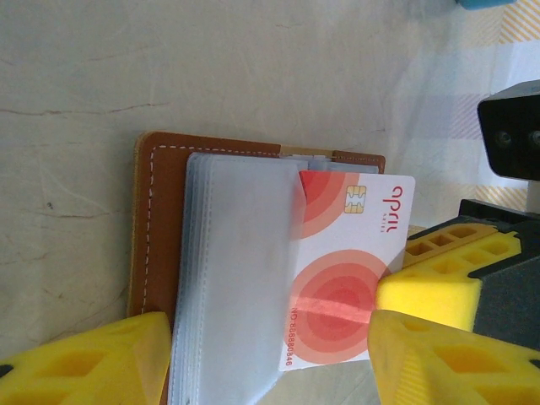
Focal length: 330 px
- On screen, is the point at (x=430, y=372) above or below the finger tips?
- below
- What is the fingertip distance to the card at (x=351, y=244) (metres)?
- about 0.058 metres
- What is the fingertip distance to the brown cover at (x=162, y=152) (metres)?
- about 0.056 metres
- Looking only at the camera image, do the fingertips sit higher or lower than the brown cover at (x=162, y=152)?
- lower
